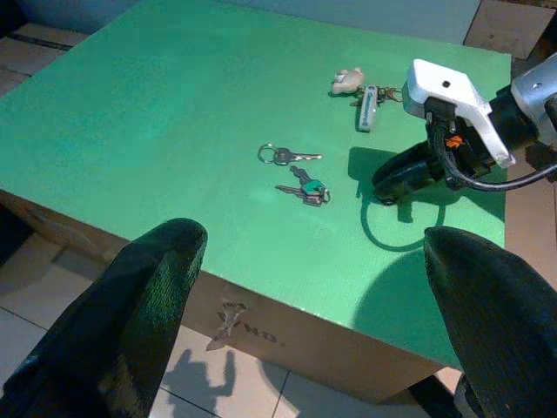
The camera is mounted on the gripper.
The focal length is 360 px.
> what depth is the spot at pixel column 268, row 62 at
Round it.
Approx. 49 centimeters.
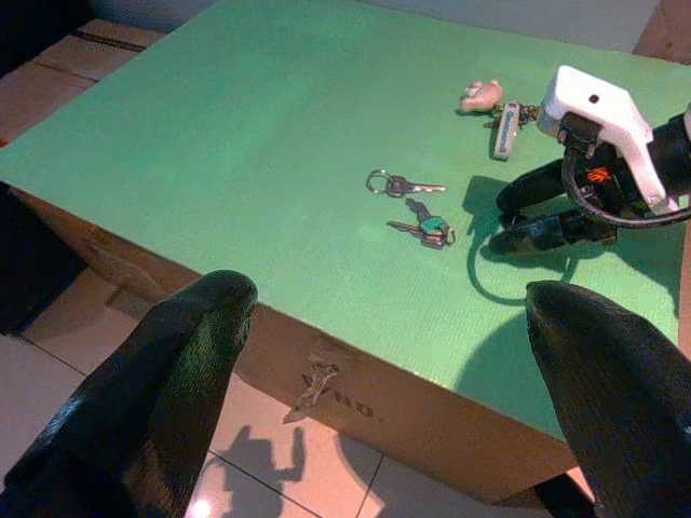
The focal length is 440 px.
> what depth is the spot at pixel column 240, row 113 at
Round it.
Approx. 45 centimeters.
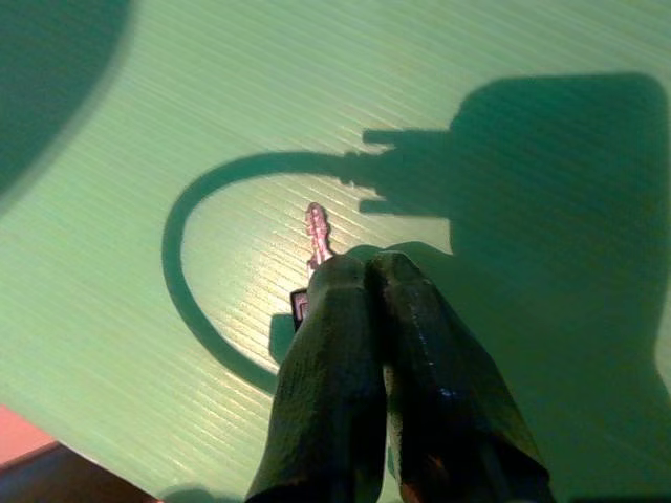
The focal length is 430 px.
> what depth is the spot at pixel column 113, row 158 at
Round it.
Approx. 12 centimeters.
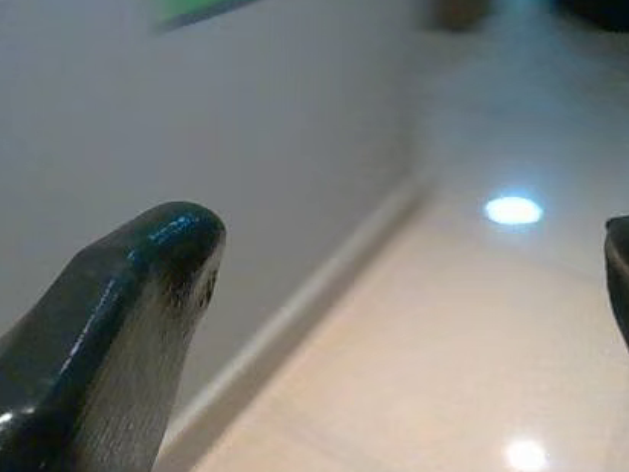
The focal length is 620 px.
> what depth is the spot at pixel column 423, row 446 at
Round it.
Approx. 90 centimeters.
